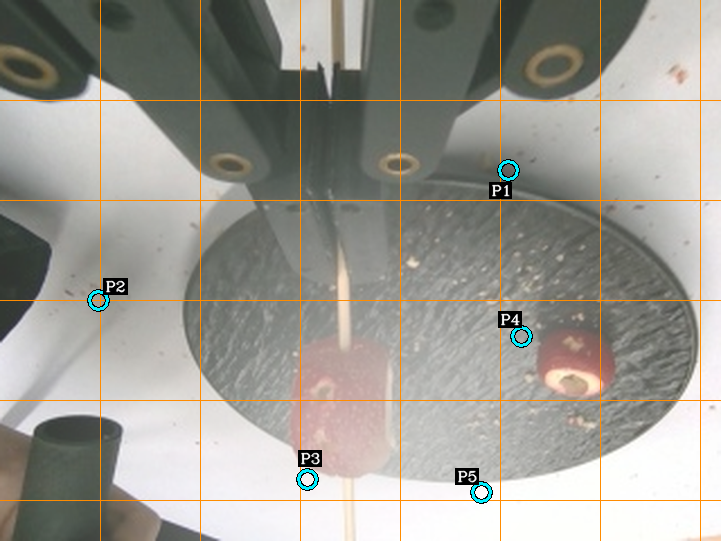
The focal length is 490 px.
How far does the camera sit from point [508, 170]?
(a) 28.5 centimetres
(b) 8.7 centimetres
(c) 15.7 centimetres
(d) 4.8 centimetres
c

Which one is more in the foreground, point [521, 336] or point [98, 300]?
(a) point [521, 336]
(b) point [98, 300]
a

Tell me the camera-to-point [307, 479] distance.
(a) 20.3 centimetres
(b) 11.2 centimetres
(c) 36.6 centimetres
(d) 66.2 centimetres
c

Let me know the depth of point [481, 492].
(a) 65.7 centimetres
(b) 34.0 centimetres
b

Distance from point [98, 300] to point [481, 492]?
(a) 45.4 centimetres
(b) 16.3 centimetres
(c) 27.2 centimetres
c

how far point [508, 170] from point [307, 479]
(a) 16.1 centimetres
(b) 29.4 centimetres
b

